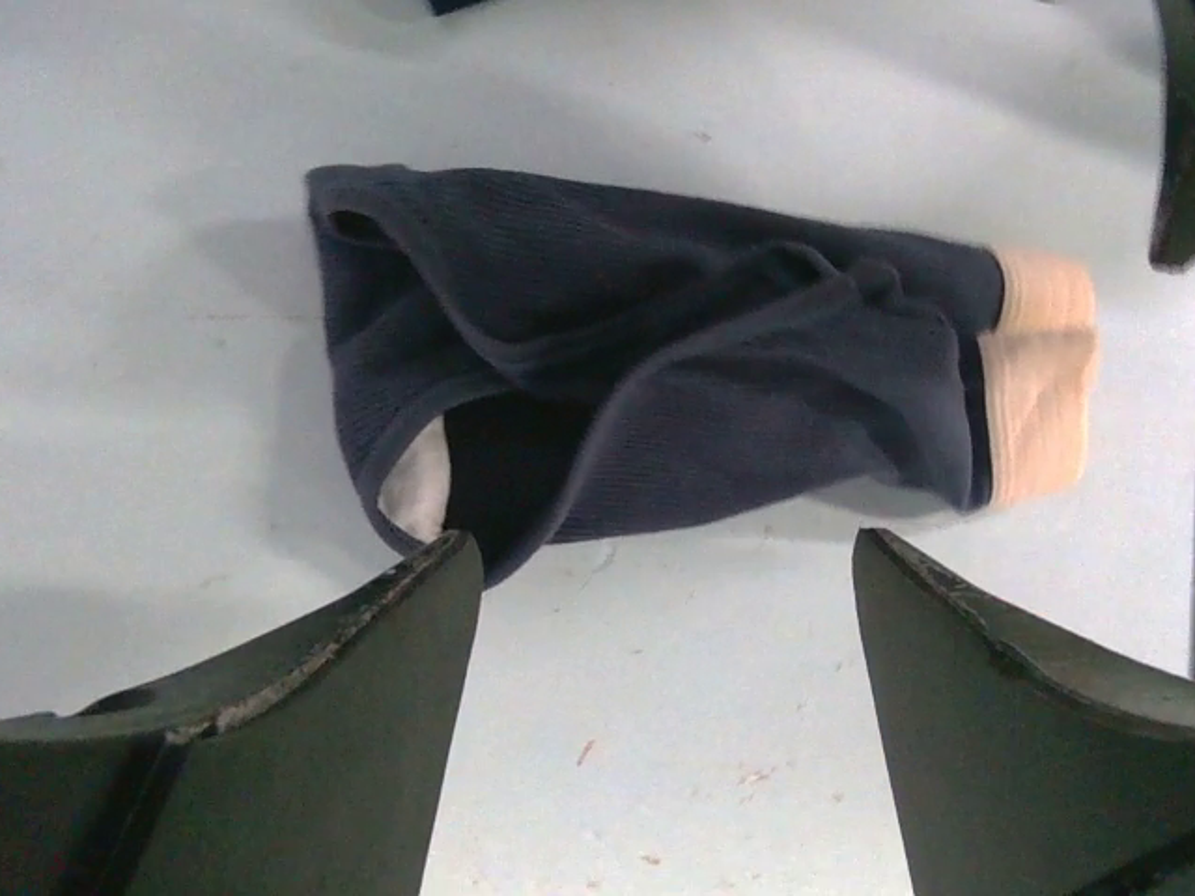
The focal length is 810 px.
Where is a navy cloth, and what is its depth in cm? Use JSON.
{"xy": [680, 355], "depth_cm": 19.5}
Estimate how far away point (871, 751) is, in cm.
25.8
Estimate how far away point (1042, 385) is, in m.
0.254
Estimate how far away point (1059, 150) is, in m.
0.311
